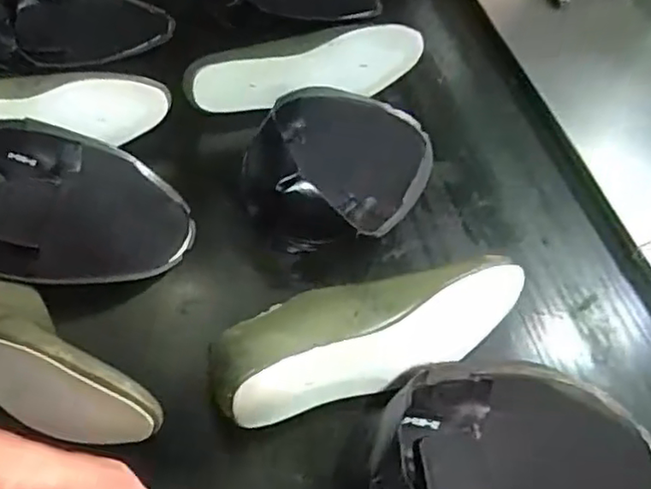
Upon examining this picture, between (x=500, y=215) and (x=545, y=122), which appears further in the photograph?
(x=545, y=122)

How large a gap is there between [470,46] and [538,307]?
0.435 meters

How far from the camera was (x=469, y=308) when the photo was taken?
60.7 centimetres

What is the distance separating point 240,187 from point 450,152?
1.191 ft

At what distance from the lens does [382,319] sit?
1.854 ft

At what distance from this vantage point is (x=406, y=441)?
563 millimetres

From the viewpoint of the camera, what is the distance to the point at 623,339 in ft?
2.250

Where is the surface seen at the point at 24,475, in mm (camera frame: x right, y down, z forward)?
(-111, 86, 227)

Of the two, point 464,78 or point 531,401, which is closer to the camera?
point 531,401

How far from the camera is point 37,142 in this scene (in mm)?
691

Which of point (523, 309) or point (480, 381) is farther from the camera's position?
point (523, 309)

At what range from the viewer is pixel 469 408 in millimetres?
571

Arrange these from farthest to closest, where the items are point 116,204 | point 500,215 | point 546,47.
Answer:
point 546,47
point 500,215
point 116,204

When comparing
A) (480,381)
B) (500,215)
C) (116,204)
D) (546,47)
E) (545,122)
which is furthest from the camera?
(546,47)

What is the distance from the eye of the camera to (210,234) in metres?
0.709

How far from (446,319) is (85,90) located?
46.5cm

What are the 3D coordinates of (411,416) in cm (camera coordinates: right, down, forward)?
(7.0, 14.5, 56.3)

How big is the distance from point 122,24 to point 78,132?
1.070 feet

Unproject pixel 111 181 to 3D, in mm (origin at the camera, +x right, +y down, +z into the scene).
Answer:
(-246, -72, 708)

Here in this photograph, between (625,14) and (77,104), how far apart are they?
3.067 ft

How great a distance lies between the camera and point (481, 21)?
3.181 ft

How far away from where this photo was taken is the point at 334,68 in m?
0.803

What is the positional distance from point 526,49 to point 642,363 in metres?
0.760
